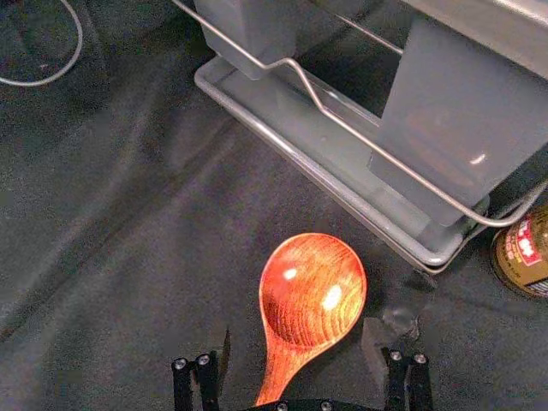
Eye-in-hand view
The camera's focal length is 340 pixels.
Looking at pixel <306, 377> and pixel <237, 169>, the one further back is pixel <237, 169>.
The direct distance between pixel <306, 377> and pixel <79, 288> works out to 16.6 centimetres.
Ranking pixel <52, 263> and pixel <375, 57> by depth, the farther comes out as pixel <375, 57>.
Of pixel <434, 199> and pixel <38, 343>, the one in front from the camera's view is pixel <434, 199>.
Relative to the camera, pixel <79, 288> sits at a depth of 23.4 centimetres.
